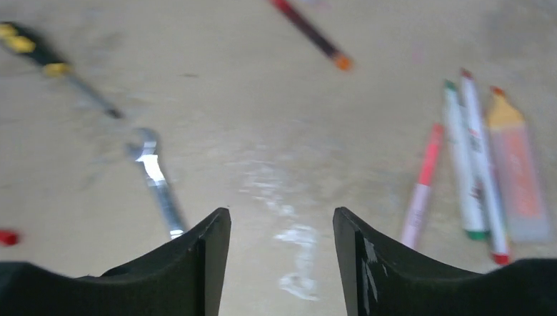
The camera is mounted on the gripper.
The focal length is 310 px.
[request] Please tell me the depth of pixel <226, 94> as seen from the camera. Tell me briefly.
[reply] About 28.8 centimetres.
[request] Please tell me the depth of pixel <252, 170> as seen from the camera. Tell me briefly.
[reply] About 27.0 centimetres.
[request] Please tell me the depth of pixel <257, 82> as seen from the camera. Tell me briefly.
[reply] About 27.8 centimetres.
[request] Please tell me the depth of pixel <363, 135> as seen from the camera. Tell me briefly.
[reply] About 24.2 centimetres.
[request] Please tell me the depth of pixel <517, 5> as seen from the camera. Tell me briefly.
[reply] About 21.6 centimetres.
[request] Please tell me the depth of pixel <158, 77> as seen from the camera. Tell me briefly.
[reply] About 31.6 centimetres.
